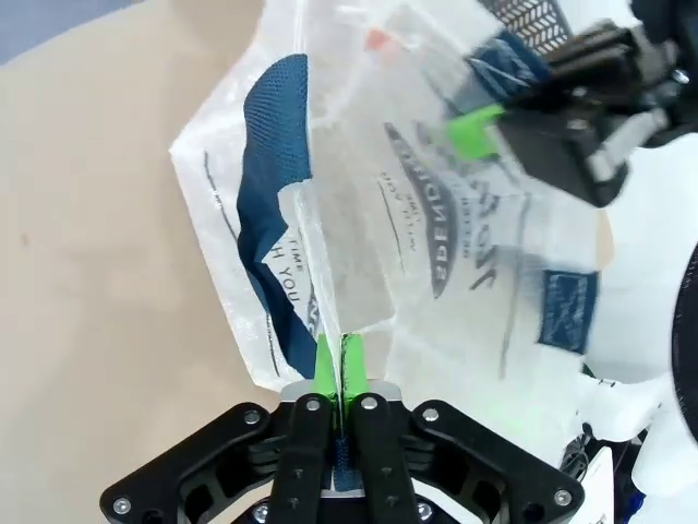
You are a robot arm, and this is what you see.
the spot at pixel (x=37, y=372) depth from viewpoint = 28.5 cm
the spot at pixel (x=143, y=307) camera distance = 33.3 cm
viewer distance to the spot at pixel (x=663, y=263) = 95.7 cm
the spot at pixel (x=36, y=235) distance to camera = 28.7 cm
the spot at pixel (x=87, y=320) distance to camera = 31.0 cm
camera depth of the spot at pixel (x=197, y=389) = 35.4 cm
the spot at pixel (x=17, y=132) camera depth = 27.1 cm
